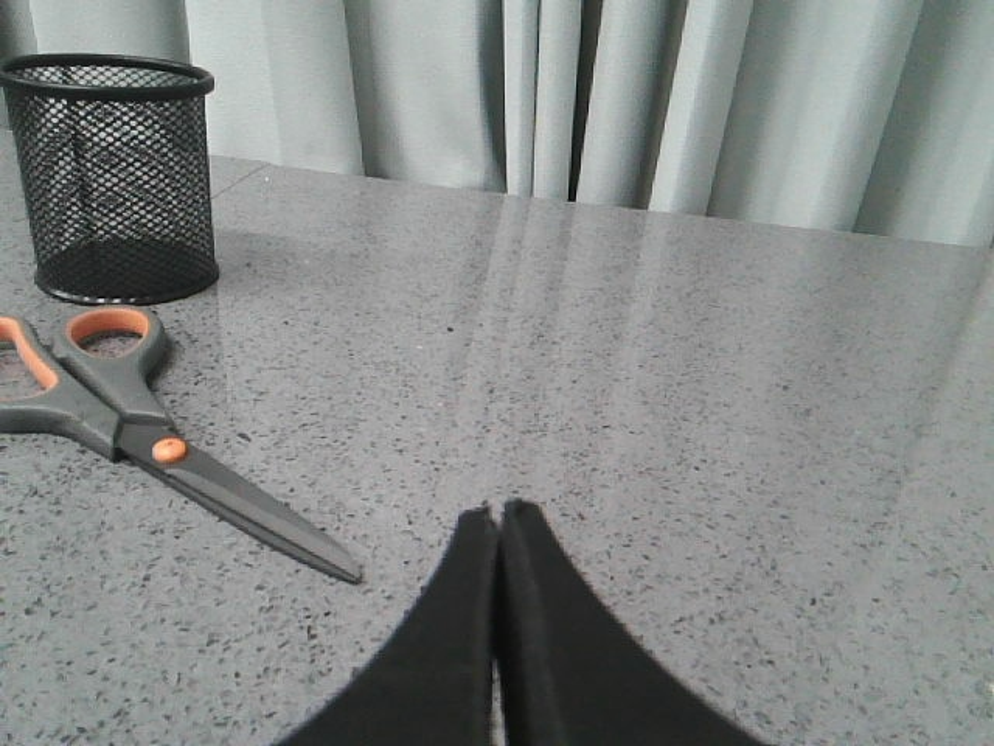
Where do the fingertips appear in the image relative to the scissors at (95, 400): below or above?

below

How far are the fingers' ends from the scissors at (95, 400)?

204 millimeters

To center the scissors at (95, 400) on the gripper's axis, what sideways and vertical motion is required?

left 139 millimeters / down 36 millimeters

